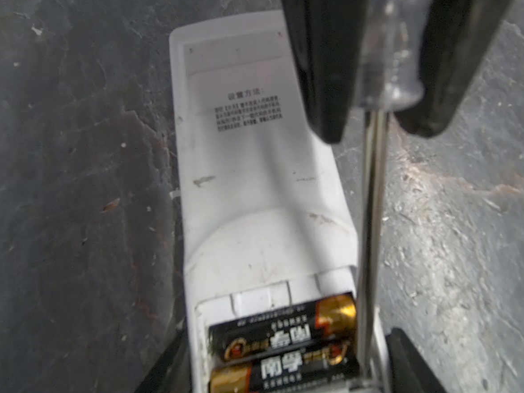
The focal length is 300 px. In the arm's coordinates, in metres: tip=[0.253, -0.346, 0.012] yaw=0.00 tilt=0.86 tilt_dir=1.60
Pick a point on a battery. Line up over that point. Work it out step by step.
Battery: pixel (283, 327)
Going straight down, the gripper lands at: (288, 351)
Error right in the picture ≈ -0.001 m
Error up in the picture ≈ 0.006 m
Picture right, in the arm's axes = (cos(yaw), sin(yaw)) = (cos(0.00), sin(0.00)) = (1.000, 0.000)
Picture up, in the arm's axes = (-sin(yaw), cos(yaw)) = (0.000, 1.000)
Move = error right * picture right + error up * picture up = -0.001 * (1.000, 0.000) + 0.006 * (0.000, 1.000) = (-0.001, 0.006) m
New position = tip + move = (0.253, -0.346) + (-0.001, 0.006) = (0.252, -0.340) m
Length of the move = sqrt((-0.001)^2 + 0.006^2) = 0.006 m
Lined up already (within 0.02 m)? 0.006 < 0.02, so yes
